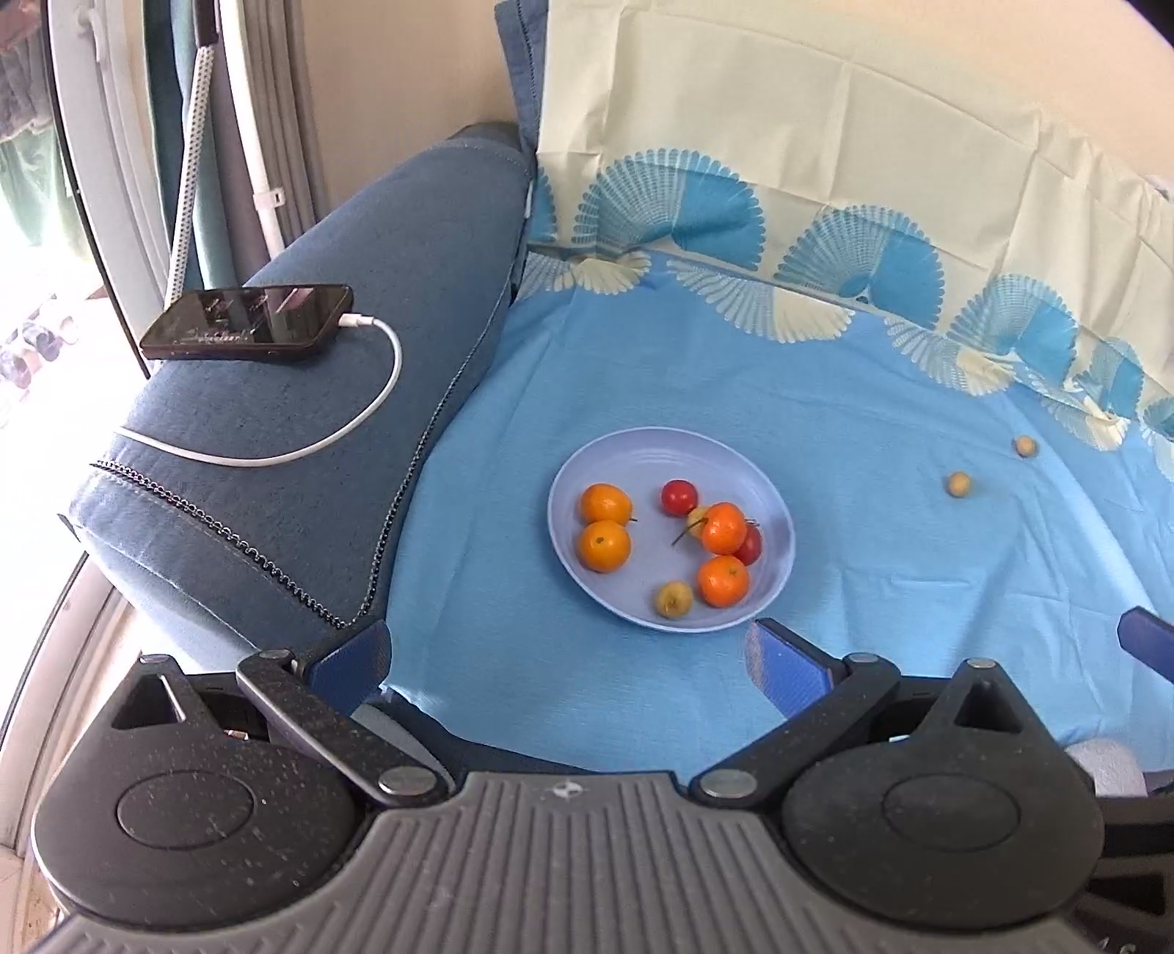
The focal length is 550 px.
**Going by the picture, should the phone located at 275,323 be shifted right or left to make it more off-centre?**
Left.

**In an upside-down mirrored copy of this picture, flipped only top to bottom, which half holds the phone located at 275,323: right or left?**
Left.

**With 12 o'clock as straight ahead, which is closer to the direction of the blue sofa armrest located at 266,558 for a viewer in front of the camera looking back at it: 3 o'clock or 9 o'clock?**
3 o'clock.

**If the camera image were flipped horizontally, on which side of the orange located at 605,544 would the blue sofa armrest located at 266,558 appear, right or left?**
Right.

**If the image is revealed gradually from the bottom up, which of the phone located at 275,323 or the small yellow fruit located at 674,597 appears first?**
The small yellow fruit.

